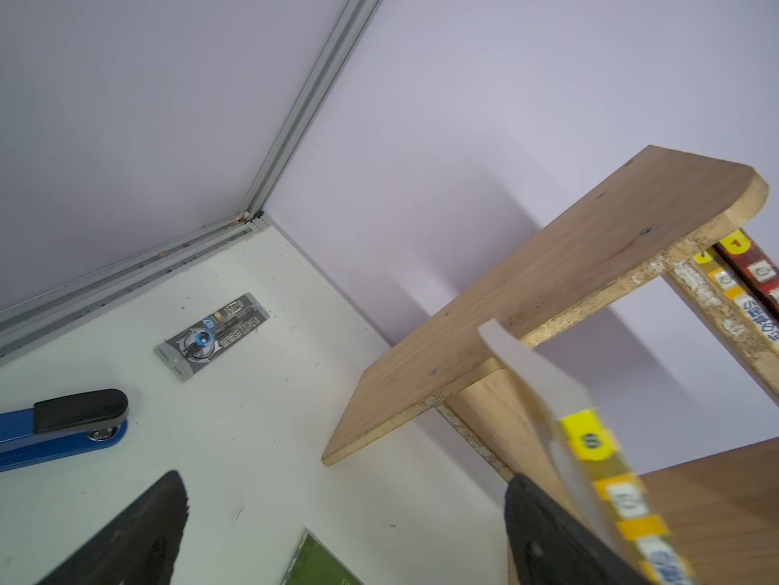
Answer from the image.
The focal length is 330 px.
The correct sideways move for the gripper to line up with the yellow book @ (591, 446) is to the right.
In this photo, the way the grey pen pack @ (214, 337) must go, left or right, to reach the yellow book @ (591, 446) is right.
the depth move for the grey pen pack @ (214, 337) to reach the yellow book @ (591, 446), relative to the camera, is closer
